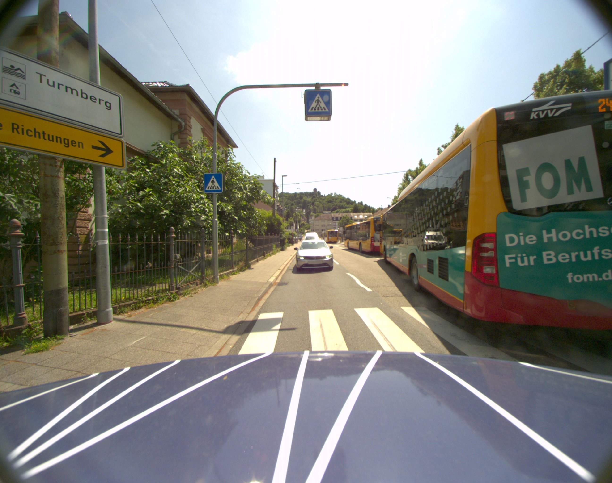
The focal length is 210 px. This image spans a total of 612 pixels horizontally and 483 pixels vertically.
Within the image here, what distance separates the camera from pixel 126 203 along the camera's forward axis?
6.60 metres

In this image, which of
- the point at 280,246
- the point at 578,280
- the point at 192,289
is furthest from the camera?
the point at 280,246

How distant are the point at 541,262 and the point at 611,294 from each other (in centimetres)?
71

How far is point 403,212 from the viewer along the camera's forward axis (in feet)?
23.4

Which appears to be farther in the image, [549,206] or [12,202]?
[12,202]

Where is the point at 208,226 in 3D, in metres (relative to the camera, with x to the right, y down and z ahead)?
(-3.52, -0.63, 7.66)

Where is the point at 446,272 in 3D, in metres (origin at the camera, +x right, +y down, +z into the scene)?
(2.36, 0.49, 3.65)

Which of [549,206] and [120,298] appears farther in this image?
[120,298]

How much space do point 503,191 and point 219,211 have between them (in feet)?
28.2

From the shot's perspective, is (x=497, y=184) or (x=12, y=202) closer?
(x=497, y=184)

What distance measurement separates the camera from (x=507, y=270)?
8.27 feet

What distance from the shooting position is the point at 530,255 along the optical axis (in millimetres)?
2451

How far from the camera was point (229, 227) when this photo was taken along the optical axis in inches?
358

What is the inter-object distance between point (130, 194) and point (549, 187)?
9.24 metres

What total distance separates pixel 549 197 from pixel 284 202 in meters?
23.8

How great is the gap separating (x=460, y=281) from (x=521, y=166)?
5.25 ft

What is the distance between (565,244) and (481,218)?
83 centimetres

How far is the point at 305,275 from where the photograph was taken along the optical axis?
946 centimetres

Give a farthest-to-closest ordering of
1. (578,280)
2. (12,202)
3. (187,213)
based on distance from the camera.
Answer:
(187,213) → (12,202) → (578,280)

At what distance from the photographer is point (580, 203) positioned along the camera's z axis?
234 centimetres

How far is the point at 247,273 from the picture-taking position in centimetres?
941

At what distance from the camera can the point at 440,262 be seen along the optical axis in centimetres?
383

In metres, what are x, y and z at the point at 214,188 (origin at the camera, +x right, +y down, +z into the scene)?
(-2.79, -1.67, 6.48)
